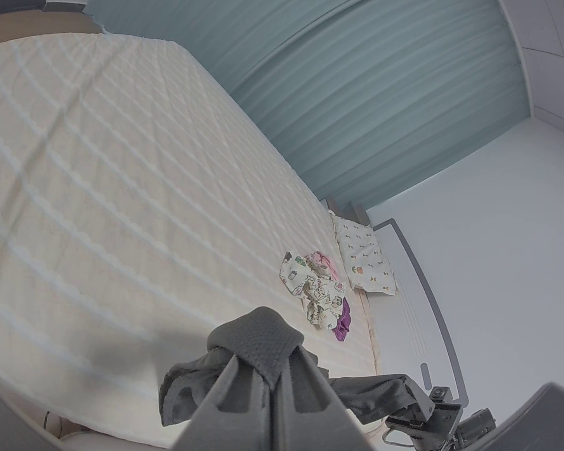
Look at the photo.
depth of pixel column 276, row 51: 45.1 inches
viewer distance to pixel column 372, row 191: 73.8 inches
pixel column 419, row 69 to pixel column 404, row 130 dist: 20.6 inches
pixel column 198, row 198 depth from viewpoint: 19.1 inches
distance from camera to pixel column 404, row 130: 57.9 inches
